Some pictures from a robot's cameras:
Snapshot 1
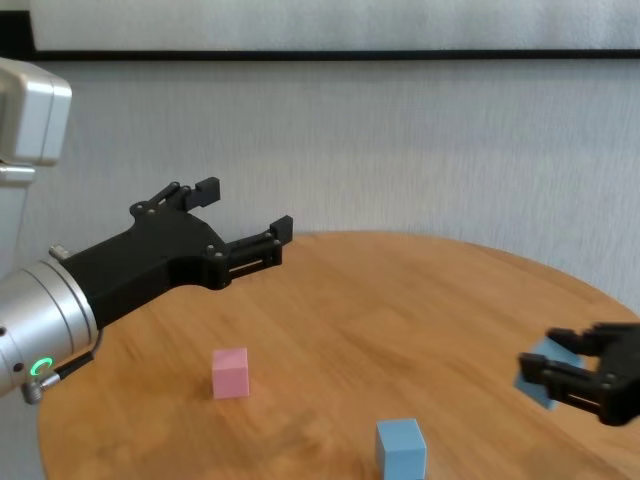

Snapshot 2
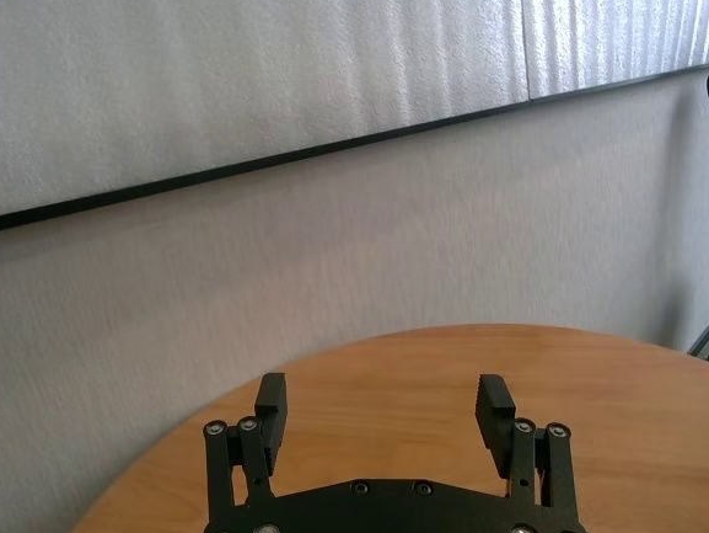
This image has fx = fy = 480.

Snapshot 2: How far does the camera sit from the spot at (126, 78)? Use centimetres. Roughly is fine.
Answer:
43 cm.
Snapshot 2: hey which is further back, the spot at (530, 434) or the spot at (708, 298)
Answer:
The spot at (708, 298).
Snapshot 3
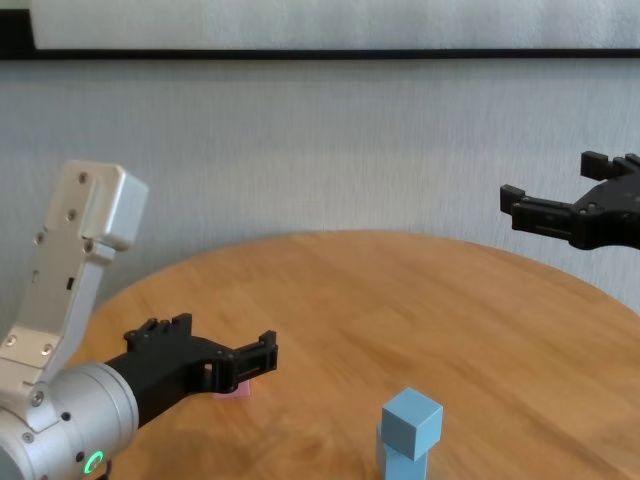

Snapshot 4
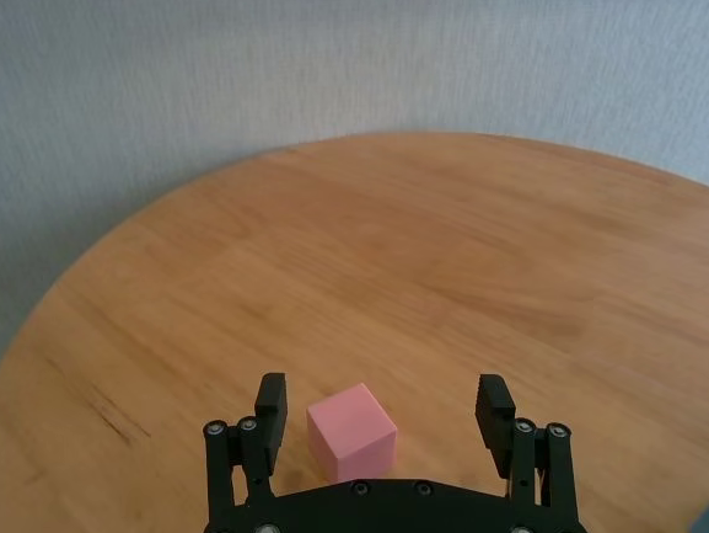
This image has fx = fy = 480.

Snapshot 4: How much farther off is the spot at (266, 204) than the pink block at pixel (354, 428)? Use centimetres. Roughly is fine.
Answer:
21 cm.
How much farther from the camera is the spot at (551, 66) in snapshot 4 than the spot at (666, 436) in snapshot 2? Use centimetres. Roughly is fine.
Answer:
24 cm.
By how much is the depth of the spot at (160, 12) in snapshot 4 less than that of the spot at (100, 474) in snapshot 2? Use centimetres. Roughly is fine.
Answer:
7 cm.
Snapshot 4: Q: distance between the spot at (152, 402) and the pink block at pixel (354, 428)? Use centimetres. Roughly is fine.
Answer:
12 cm.
